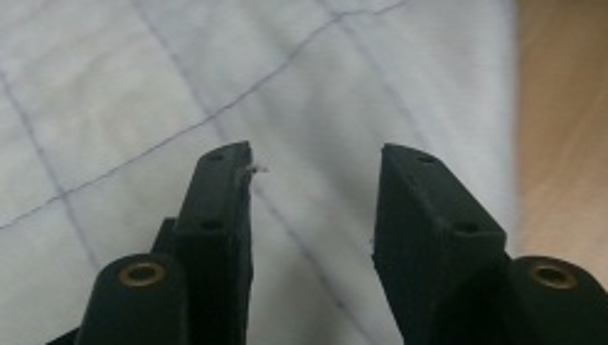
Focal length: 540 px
Question: Please identify which of the cloth seen at (114, 62) and the spot at pixel (185, 319) is nearest the camera.
Answer: the spot at pixel (185, 319)

Question: From this vantage point, how far off is the spot at pixel (323, 55)? Measure in millimetres.
Answer: about 161 mm

Question: dist the cloth seen at (114, 62) to the spot at pixel (550, 89)? Measure in millimetres.
Answer: about 129 mm

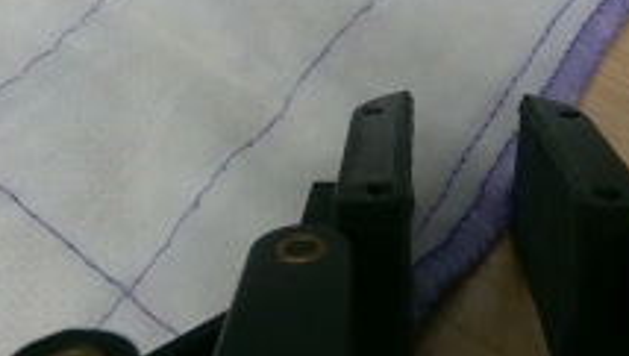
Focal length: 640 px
Question: From this vantage point, how far off is the hem seen at (604, 22)? Measure in millimetres.
Answer: about 121 mm

Question: dist the hem seen at (604, 22) to the spot at pixel (77, 10)? Measure in millimetres.
Answer: about 108 mm

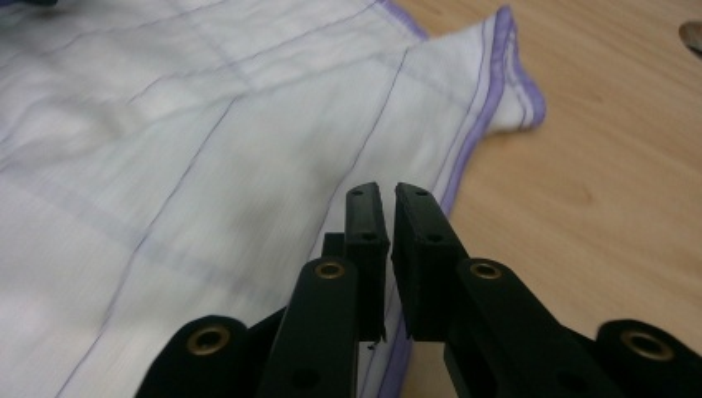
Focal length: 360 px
Question: From this vantage point, how far off is the spot at pixel (95, 247)? Measure in millimetres.
Answer: about 112 mm

Question: dist the spot at pixel (583, 277) to the cloth seen at (166, 166)? Measure in millimetres.
Answer: about 166 mm

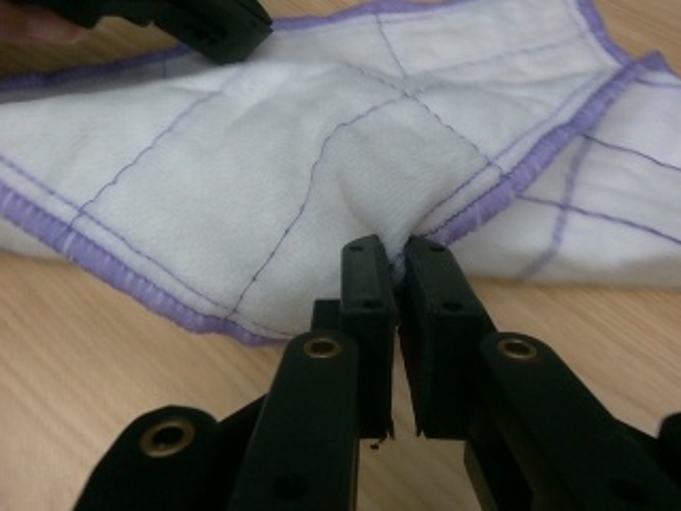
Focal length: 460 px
Question: From this vantage point, how far off is the cloth seen at (301, 160)? Measure in millimetres.
Answer: about 143 mm

Question: dist the cloth seen at (301, 160) to the spot at pixel (273, 407)? Measure in millimetres.
Answer: about 97 mm

